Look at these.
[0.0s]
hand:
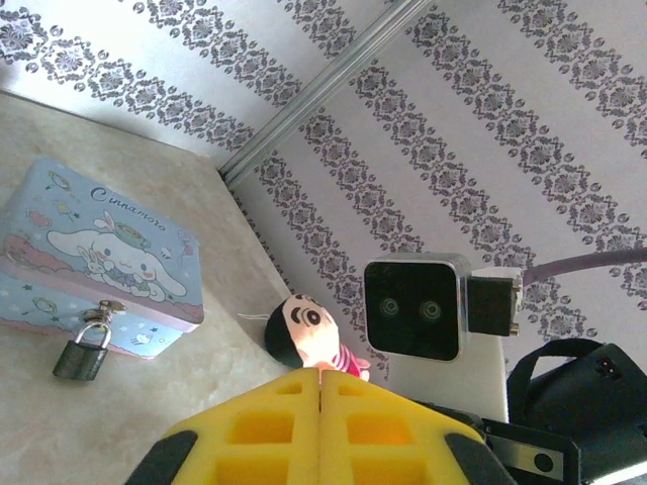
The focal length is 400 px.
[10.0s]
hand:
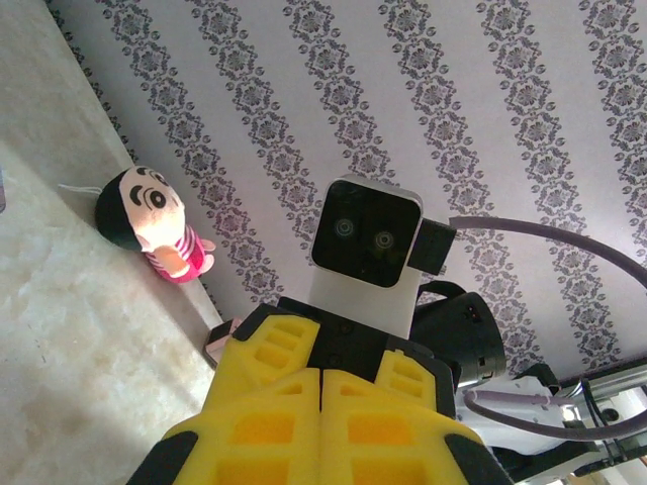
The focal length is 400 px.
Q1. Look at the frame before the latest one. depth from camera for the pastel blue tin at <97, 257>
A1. Approximately 331 mm.

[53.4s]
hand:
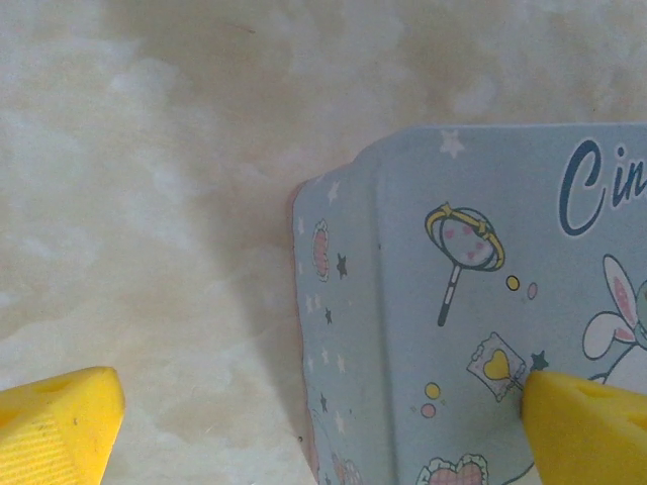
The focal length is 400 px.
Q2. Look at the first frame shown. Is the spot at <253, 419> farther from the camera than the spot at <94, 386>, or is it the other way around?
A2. The spot at <94, 386>.

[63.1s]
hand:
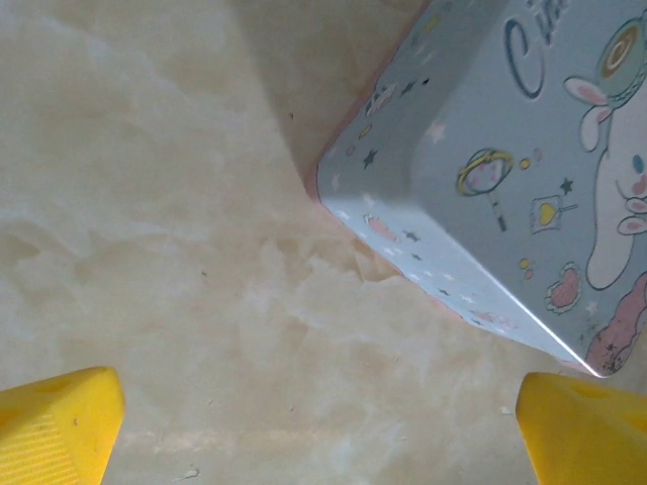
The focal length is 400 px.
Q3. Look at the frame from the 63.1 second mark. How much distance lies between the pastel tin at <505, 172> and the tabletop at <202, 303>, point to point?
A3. Approximately 119 mm.

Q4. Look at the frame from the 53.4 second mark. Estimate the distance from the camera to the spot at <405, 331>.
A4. Approximately 80 mm.

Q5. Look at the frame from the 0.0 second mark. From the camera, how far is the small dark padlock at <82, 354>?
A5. Approximately 323 mm.

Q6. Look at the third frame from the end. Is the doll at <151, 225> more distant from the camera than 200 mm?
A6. Yes.

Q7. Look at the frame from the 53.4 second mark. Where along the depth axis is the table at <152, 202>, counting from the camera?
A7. Approximately 133 mm.

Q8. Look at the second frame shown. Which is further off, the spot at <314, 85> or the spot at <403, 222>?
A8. The spot at <314, 85>.

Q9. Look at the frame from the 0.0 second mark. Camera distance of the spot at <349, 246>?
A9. Approximately 772 mm.

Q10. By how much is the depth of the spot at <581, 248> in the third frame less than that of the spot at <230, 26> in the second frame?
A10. 533 mm.

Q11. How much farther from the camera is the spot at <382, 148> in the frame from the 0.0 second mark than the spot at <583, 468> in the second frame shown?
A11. 218 mm.

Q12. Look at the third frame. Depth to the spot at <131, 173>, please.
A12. Approximately 131 mm.

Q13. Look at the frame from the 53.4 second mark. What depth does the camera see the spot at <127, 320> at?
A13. Approximately 132 mm.

